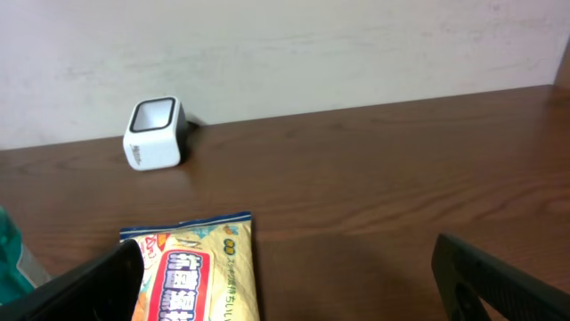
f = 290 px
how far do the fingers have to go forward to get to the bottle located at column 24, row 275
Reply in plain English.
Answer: The along-axis distance from the fingertips to the bottle located at column 24, row 275 works out to 85 mm.
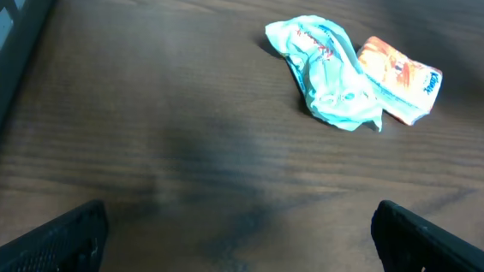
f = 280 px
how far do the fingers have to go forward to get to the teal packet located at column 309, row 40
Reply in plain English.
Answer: The along-axis distance from the fingertips to the teal packet located at column 309, row 40 works out to 159 mm.
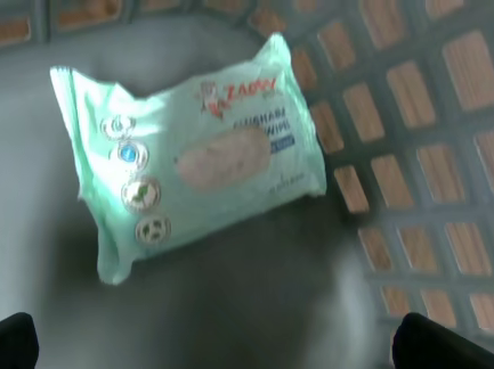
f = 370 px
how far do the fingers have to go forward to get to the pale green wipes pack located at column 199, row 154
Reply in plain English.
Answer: The along-axis distance from the fingertips to the pale green wipes pack located at column 199, row 154 works out to 70 mm.
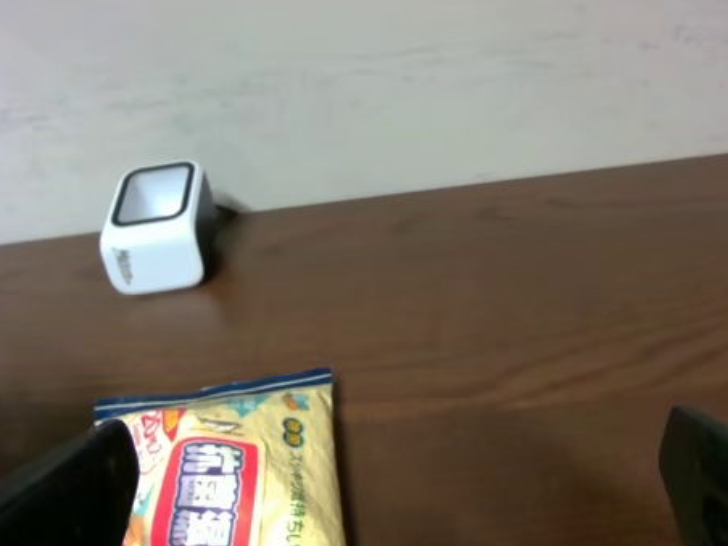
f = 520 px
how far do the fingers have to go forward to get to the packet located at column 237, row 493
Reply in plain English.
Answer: The along-axis distance from the fingertips to the packet located at column 237, row 493 works out to 99 mm.
